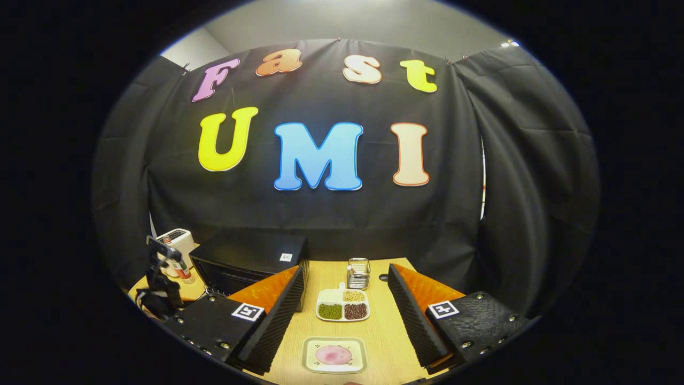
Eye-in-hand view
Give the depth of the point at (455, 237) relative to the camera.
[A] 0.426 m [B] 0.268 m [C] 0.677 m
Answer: [C] 0.677 m
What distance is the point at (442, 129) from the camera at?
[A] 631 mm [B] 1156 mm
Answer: [A] 631 mm
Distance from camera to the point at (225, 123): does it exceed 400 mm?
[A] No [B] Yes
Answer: [B] Yes
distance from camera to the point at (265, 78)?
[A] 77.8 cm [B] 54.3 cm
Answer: [B] 54.3 cm
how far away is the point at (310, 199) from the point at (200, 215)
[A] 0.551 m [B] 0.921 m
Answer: [A] 0.551 m
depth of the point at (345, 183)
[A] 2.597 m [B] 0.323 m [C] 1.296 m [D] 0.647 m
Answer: [D] 0.647 m
